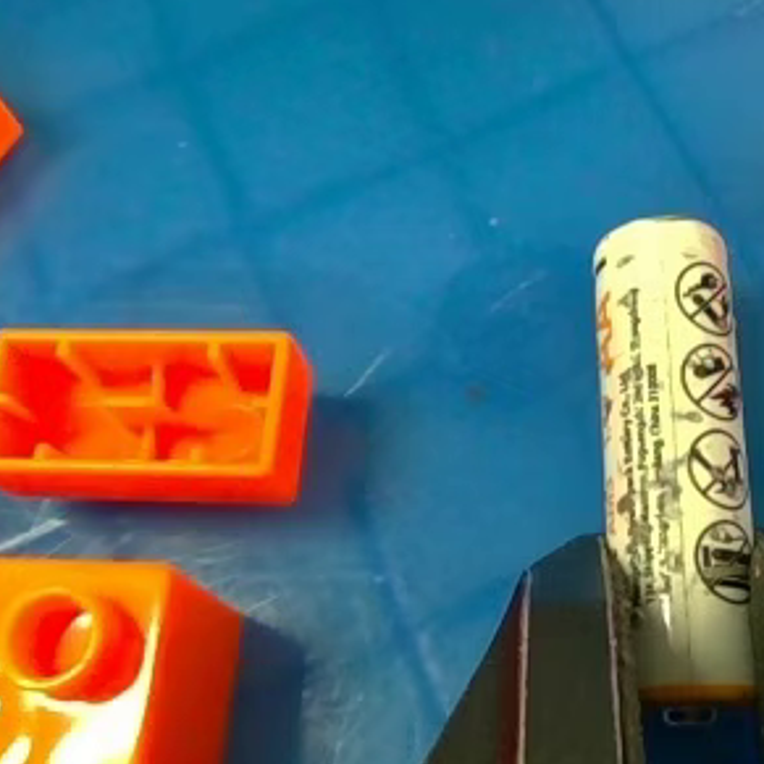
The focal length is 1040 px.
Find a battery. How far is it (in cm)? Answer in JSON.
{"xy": [676, 458], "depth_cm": 10.0}
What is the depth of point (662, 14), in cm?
13.6
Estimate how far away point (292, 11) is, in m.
0.140
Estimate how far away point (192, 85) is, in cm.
13.6
